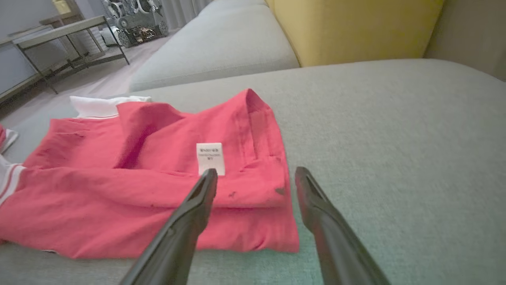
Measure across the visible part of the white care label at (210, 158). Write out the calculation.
Actual size ≈ 2.5 cm
Opposite edges: (197, 159), (223, 158)
Size in the image = √((223 − 197)² + (159 − 158)²) = 26 px
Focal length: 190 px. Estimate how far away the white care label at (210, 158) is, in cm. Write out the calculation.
Depth = focal length × actual size / size in the image = 190 × 2.5 / 26 = 18.3 cm
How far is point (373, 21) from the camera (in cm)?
43.9
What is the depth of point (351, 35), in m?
0.462
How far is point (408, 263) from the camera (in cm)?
13.4
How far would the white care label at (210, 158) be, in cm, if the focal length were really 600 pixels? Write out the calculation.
Depth = focal length × actual size / size in the image = 600 × 2.5 / 26 = 57.7 cm
